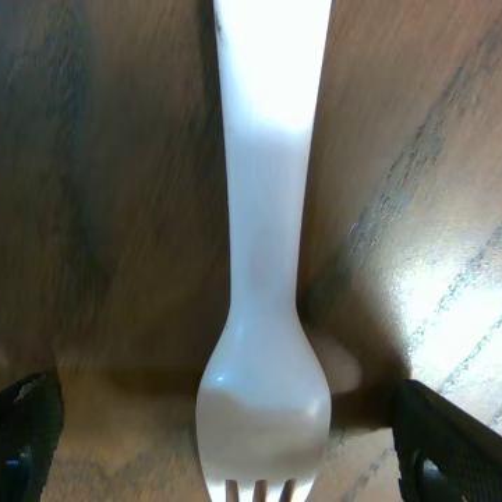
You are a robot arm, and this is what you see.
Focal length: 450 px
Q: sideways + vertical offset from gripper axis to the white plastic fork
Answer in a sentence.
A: Shift 0.008 m right and 0.011 m up.
